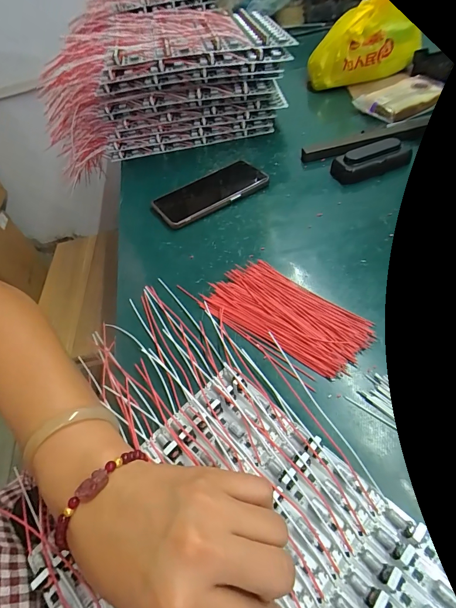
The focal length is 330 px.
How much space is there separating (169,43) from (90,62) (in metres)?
0.12

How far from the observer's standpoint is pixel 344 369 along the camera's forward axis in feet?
0.93

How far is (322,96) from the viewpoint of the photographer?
0.64m

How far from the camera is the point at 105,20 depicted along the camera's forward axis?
805 mm

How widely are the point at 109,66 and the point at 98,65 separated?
1.8 cm

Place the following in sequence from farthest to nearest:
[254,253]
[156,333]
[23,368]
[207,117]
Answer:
1. [207,117]
2. [254,253]
3. [156,333]
4. [23,368]

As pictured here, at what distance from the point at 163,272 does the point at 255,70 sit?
1.184 feet

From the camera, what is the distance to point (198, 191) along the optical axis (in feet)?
2.18

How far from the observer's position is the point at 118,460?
0.20 metres

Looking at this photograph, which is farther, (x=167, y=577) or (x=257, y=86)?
(x=257, y=86)

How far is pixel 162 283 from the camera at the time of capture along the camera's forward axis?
371mm

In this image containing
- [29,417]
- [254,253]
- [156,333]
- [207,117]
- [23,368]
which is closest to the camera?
[29,417]

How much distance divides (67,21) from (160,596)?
48.24 inches

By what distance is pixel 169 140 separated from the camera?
57.5cm

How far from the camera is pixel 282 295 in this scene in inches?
13.28

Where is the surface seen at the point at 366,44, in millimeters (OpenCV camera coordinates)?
(241, -451, 569)

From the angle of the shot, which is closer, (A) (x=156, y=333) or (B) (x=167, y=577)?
(B) (x=167, y=577)

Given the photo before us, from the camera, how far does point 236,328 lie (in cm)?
32.4

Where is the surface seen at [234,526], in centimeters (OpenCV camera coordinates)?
(0.3, 11.2, 16.5)

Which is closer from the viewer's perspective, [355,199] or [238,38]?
[355,199]

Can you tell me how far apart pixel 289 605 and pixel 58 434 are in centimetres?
17.3

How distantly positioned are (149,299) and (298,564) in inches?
10.50

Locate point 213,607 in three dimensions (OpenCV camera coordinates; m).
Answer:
(-0.006, 0.135, 0.146)
